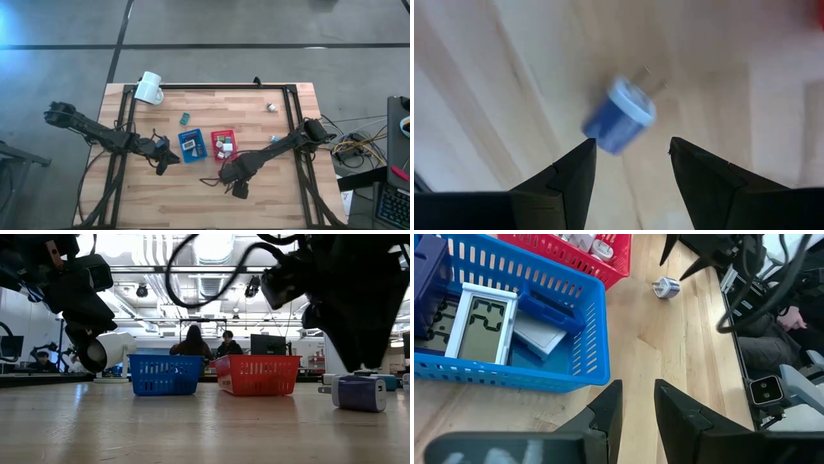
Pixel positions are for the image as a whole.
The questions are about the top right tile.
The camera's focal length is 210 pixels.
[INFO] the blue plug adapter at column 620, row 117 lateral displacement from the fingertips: 1.0 cm to the left
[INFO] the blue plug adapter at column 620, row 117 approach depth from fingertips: 0.6 cm
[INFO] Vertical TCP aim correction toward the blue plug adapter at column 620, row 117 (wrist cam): up
